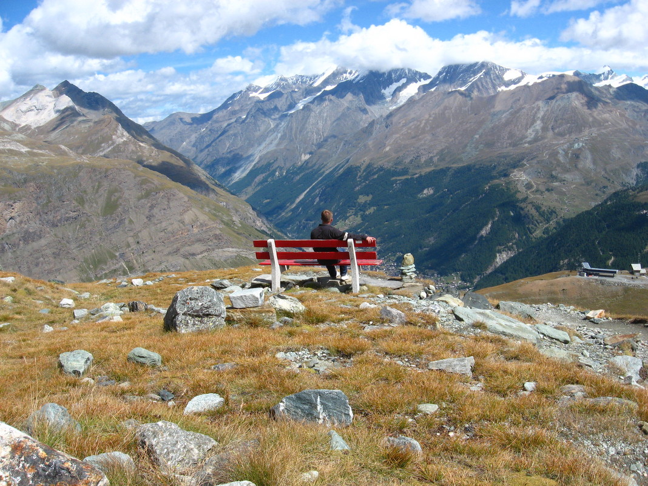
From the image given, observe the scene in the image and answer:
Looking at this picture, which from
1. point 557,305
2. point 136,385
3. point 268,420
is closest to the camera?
point 268,420

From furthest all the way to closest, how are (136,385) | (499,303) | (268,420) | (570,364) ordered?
(499,303) > (570,364) > (136,385) > (268,420)

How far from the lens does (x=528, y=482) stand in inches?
194

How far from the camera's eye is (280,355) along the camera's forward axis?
9195 millimetres

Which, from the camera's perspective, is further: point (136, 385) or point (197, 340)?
point (197, 340)

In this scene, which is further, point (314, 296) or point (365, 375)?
point (314, 296)

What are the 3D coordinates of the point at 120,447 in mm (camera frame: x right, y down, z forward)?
(-2269, 2279, 4672)

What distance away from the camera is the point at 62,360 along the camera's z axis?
28.5 feet

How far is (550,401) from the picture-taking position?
690cm

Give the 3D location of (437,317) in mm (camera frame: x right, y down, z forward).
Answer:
(3461, 2264, 12820)

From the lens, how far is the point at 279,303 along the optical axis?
1271 cm

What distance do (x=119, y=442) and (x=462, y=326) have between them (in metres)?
9.84

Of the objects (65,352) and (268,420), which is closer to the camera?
(268,420)

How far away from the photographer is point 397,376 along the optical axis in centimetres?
771

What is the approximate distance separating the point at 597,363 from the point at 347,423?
8.20 m

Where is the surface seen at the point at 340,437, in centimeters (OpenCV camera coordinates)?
(22, 252, 542)

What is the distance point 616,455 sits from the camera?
18.5 feet

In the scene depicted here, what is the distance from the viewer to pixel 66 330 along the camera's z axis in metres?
14.1

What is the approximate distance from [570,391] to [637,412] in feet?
3.33

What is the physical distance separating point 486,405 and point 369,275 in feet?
68.7

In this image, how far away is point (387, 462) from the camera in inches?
199

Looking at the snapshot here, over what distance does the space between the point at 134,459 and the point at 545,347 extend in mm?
10880

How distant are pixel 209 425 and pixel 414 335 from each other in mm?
6134
